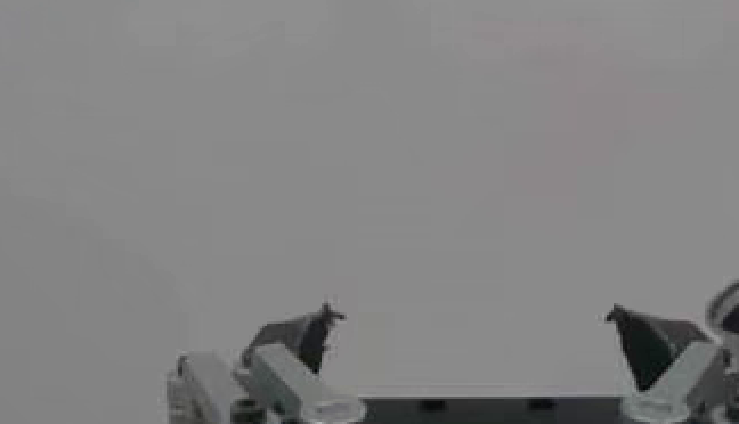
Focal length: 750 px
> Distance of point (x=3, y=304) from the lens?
Roughly 67.4 cm
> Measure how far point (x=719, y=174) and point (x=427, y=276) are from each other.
Roughly 27.9 cm
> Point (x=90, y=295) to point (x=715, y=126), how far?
Roughly 56.9 cm
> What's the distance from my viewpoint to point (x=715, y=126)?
Roughly 65.0 cm
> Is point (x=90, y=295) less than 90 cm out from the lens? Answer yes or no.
Yes
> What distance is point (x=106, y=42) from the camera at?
Roughly 65.7 cm
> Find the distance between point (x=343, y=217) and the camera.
Roughly 66.1 cm
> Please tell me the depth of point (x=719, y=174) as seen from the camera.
Roughly 65.2 cm
